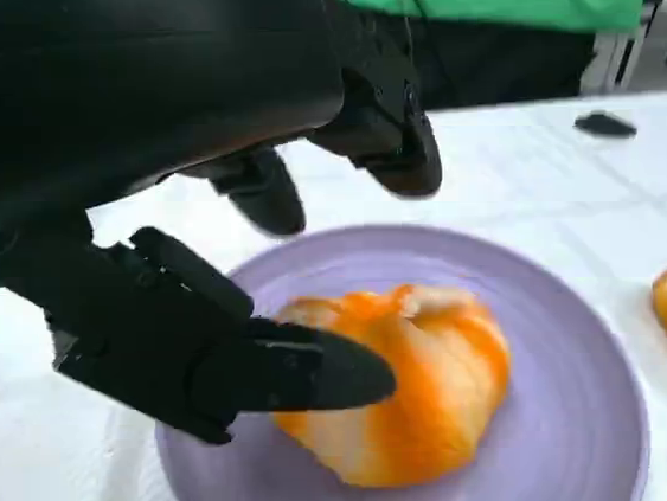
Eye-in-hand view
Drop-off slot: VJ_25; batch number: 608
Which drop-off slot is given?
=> VJ_25
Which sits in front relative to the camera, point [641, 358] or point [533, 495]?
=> point [533, 495]
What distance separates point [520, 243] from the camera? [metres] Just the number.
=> 0.312
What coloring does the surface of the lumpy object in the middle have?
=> Patches of orange and pale cream
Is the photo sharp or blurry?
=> Somewhat blurry
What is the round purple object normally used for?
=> Holding or serving food
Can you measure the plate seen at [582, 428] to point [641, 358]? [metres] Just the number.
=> 0.070
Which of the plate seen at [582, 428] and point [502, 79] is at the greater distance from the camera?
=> point [502, 79]
